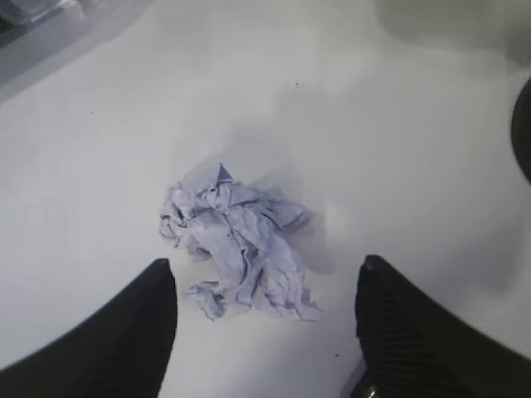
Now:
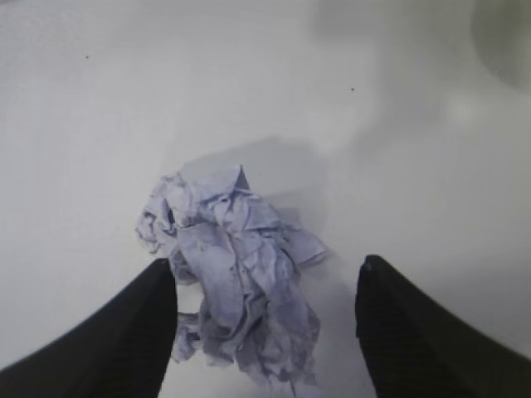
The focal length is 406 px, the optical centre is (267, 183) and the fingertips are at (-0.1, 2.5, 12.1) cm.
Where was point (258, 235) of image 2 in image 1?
[241, 207]
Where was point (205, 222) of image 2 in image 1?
[206, 210]
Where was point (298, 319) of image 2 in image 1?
[285, 259]
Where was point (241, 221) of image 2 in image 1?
[226, 201]
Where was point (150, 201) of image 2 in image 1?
[163, 207]
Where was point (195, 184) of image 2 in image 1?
[189, 183]
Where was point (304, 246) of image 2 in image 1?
[287, 212]
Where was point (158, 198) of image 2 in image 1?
[168, 203]
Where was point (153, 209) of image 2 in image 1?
[166, 211]
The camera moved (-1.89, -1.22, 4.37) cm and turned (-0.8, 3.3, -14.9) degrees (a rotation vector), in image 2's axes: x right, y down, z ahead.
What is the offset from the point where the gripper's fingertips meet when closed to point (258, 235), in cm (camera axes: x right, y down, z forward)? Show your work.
In image 1: (241, 207)
Lens distortion: small
Corrected for the turn = (241, 207) rotated by (0.8, -3.3, 14.9) degrees = (213, 191)
Parallax in x = 213 - 258 = -45 px
Pixels from centre = 213 - 267 = -54 px
Depth = (focal length * move right - pixels from centre * move ahead) / parallax = (406 * (-1.89) - (-54) * 4.37) / (-45) = (-767.34 - (-235.98)) / (-45) = -531.36 / (-45) = 11.8 cm
Right of the camera = (x - centre x) * depth / focal length = (258 - 267) * 11.8 / 406 = -0.3 cm
Down from the camera = (y - centre y) * depth / focal length = (235 - 183) * 11.8 / 406 = 1.5 cm
Offset = (right, down, depth) - fingertips = (-0.3, 1.5, 11.8) - (-0.1, 2.5, 12.1) = (-0.2, -1.0, -0.3) cm
Would closing now pinch that exact spot? maybe
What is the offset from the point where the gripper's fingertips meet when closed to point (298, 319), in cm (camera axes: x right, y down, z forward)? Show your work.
In image 1: (285, 259)
Lens distortion: small
Corrected for the turn = (285, 259) rotated by (0.8, -3.3, 14.9) degrees = (242, 252)
Parallax in y = 252 - 319 = -67 px
Pixels from centre = 252 - 183 = 69 px
Depth = (focal length * move down - pixels from centre * move ahead) / parallax = (406 * (-1.22) - 69 * 4.37) / (-67) = (-495.32 - 301.53) / (-67) = -796.85 / (-67) = 11.9 cm
Right of the camera = (x - centre x) * depth / focal length = (298 - 267) * 11.9 / 406 = 0.9 cm
Down from the camera = (y - centre y) * depth / focal length = (319 - 183) * 11.9 / 406 = 4.0 cm
Offset = (right, down, depth) - fingertips = (0.9, 4.0, 11.9) - (-0.1, 2.5, 12.1) = (1.0, 1.5, -0.2) cm
Would closing now pinch that exact spot? maybe
